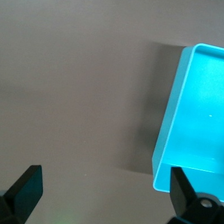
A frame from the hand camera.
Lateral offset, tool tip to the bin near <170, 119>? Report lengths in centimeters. right by 11.3 cm
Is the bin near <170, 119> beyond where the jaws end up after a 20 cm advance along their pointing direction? yes
